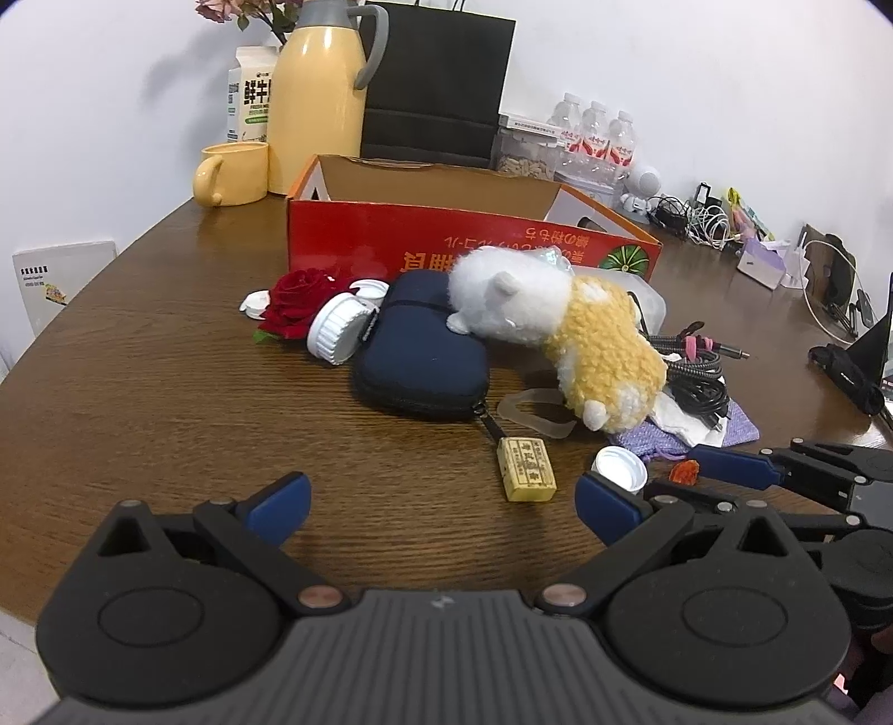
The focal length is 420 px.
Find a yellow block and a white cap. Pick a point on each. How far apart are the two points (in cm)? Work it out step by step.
Yellow block: at (526, 469), depth ~ 18.5 cm
White cap: at (620, 467), depth ~ 19.6 cm
Difference in the image plane ~ 5.2 cm
Depth difference = 19.6 - 18.5 = 1.1 cm
Total distance = sqrt(difference in the image plane**2 + depth difference**2) = sqrt(5.2**2 + 1.1**2) = 5.3 cm
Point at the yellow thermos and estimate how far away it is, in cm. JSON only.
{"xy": [318, 95], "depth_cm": 43.7}
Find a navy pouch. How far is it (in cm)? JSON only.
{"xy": [419, 363], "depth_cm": 21.2}
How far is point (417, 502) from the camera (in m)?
0.176
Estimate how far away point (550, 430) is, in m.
0.219
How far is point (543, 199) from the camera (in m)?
0.522
